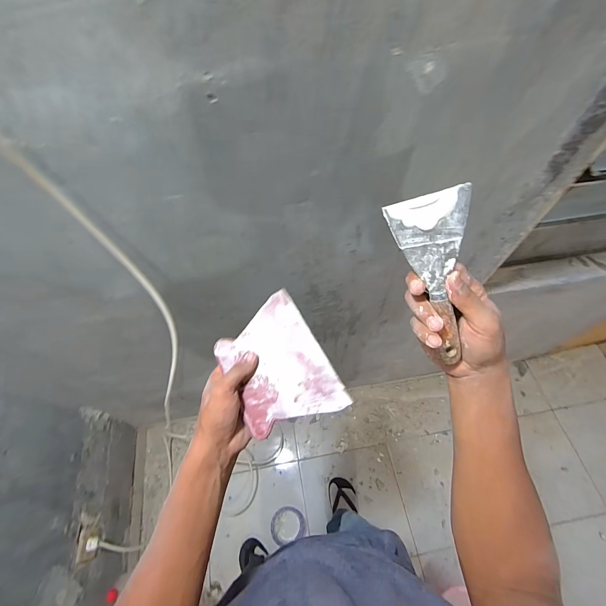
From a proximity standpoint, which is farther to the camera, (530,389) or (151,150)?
(530,389)

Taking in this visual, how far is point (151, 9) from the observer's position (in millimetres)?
236

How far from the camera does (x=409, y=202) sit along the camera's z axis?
10.52 inches

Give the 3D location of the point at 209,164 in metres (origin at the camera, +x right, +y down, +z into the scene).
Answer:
(-0.110, -0.162, 0.355)

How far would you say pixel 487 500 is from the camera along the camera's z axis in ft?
1.022

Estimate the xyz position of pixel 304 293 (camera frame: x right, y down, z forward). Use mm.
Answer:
(4, -19, 628)

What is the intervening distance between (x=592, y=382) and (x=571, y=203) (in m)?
1.266

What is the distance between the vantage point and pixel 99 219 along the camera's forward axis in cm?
39.1

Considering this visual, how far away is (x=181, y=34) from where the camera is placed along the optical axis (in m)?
0.251

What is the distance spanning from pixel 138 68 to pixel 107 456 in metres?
1.283

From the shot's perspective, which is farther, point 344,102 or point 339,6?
point 344,102

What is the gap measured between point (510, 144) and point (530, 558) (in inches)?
18.33

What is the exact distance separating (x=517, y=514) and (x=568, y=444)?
1511 mm

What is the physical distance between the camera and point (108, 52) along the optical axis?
0.829 feet

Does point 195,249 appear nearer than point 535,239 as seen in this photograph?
Yes

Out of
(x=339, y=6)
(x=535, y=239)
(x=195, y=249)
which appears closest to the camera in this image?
(x=339, y=6)

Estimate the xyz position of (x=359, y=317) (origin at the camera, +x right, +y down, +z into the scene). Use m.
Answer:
(0.146, 0.038, 0.783)

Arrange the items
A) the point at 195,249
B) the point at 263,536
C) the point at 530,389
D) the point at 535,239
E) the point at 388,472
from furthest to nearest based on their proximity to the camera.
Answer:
the point at 530,389 > the point at 388,472 > the point at 263,536 > the point at 535,239 > the point at 195,249

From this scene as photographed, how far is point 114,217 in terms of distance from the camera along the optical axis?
0.395m

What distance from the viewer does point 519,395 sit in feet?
4.855

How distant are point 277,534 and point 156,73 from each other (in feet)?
4.686

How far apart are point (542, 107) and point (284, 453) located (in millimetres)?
1404

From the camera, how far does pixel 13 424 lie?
2.412 ft
